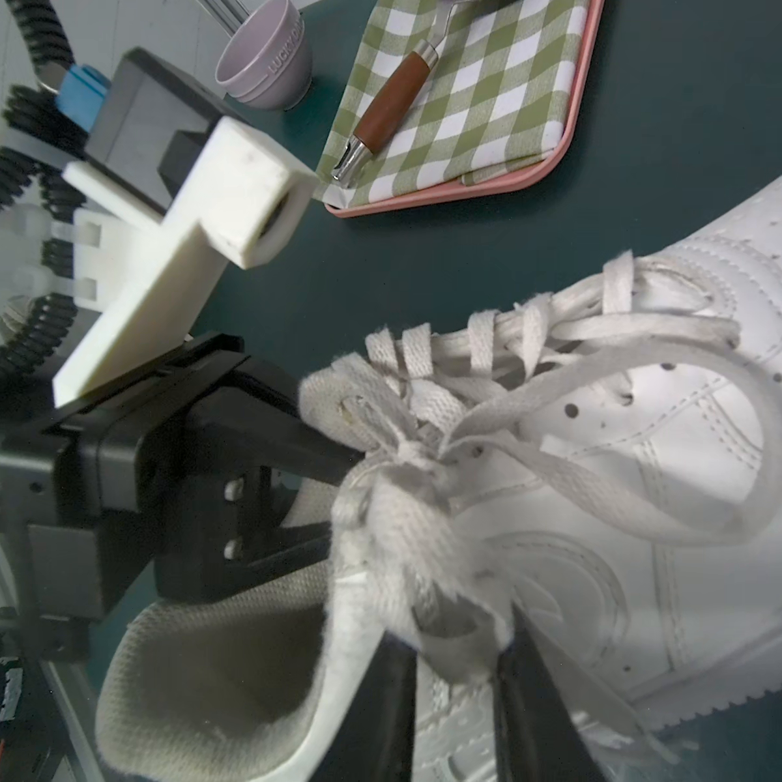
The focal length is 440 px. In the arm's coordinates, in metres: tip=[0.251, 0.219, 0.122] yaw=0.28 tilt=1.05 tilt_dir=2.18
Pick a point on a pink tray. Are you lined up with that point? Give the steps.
Pink tray: at (451, 191)
Where the gripper would land, going straight down: (573, 638)
Gap right in the picture ≈ -0.040 m
Gap up in the picture ≈ 0.247 m
Picture right, in the arm's axes = (cos(yaw), sin(yaw)) = (cos(0.28), sin(0.28)) = (0.961, 0.276)
Picture up, in the arm's axes = (-sin(yaw), cos(yaw)) = (-0.276, 0.961)
Move = gap right * picture right + gap up * picture up = -0.040 * (0.961, 0.276) + 0.247 * (-0.276, 0.961) = (-0.107, 0.226) m
Target = tip + move = (0.251, 0.219) + (-0.107, 0.226) = (0.144, 0.445) m
Distance to move = sqrt((-0.107)^2 + 0.226^2) = 0.250 m
Lined up (within 0.02 m)? 0.250 >= 0.02, so no
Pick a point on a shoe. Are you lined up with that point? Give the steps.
Shoe: at (721, 454)
Where the gripper would land, going straight down: (573, 638)
Gap right in the picture ≈ 0.064 m
Gap up in the picture ≈ 0.040 m
Picture right, in the arm's axes = (cos(yaw), sin(yaw)) = (cos(0.28), sin(0.28)) = (0.961, 0.276)
Picture up, in the arm's axes = (-sin(yaw), cos(yaw)) = (-0.276, 0.961)
Move = gap right * picture right + gap up * picture up = 0.064 * (0.961, 0.276) + 0.040 * (-0.276, 0.961) = (0.050, 0.056) m
Target = tip + move = (0.251, 0.219) + (0.050, 0.056) = (0.301, 0.275) m
Distance to move = sqrt(0.050^2 + 0.056^2) = 0.075 m
Lined up (within 0.02 m)? 0.075 >= 0.02, so no
